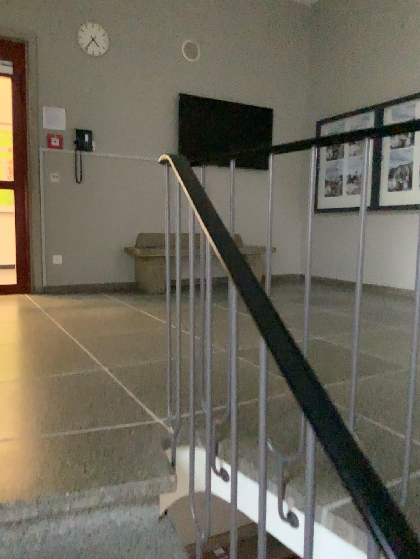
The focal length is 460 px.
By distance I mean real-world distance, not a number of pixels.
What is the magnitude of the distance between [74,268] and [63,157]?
112cm

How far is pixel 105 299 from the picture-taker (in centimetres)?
438

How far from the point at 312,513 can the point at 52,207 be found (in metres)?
4.13

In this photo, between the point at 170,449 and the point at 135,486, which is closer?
the point at 135,486

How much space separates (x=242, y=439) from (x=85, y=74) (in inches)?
166

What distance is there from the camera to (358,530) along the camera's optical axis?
1151 millimetres

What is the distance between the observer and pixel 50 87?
449 cm

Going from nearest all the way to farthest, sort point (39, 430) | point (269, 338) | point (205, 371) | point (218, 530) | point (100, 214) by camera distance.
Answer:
point (269, 338) → point (218, 530) → point (205, 371) → point (39, 430) → point (100, 214)

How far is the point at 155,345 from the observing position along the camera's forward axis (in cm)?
267

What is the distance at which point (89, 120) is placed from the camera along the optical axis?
4727 mm

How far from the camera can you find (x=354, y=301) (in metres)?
1.13

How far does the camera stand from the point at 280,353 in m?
0.71

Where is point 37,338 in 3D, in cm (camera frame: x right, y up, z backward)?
(-102, -39, -276)

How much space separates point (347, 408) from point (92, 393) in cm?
101

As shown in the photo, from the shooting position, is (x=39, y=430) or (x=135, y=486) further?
(x=39, y=430)

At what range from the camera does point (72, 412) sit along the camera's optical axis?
1.70 metres

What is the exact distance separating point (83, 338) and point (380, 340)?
179cm

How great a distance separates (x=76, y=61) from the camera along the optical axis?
459 centimetres

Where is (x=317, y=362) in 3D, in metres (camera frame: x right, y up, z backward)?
(0.57, -0.47, -2.44)

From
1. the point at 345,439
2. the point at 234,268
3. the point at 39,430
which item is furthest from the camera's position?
the point at 39,430

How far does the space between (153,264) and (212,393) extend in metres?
3.18

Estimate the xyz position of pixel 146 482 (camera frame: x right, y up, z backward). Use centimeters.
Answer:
(-18, -59, -131)

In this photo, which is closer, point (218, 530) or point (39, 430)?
point (218, 530)
